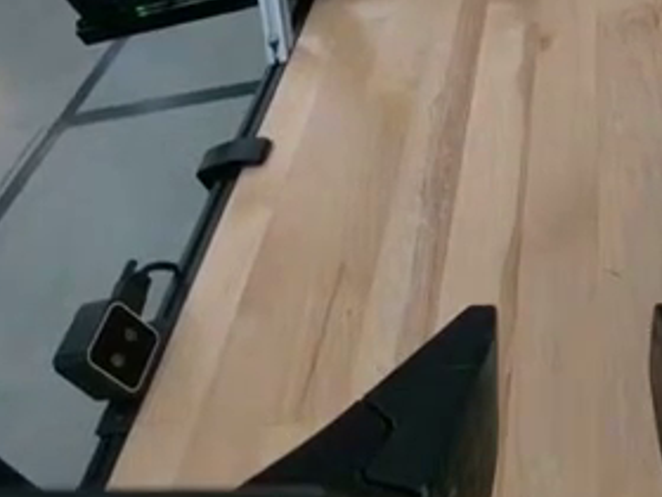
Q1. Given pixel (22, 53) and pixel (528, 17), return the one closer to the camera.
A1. pixel (528, 17)

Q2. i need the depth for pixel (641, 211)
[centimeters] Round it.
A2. roughly 43 cm

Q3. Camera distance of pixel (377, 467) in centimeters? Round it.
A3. roughly 6 cm

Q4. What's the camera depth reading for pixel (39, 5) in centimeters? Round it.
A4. roughly 365 cm

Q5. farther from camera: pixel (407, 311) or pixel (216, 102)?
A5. pixel (216, 102)

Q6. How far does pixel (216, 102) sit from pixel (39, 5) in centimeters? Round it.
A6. roughly 157 cm

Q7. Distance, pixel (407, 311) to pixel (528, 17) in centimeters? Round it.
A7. roughly 29 cm

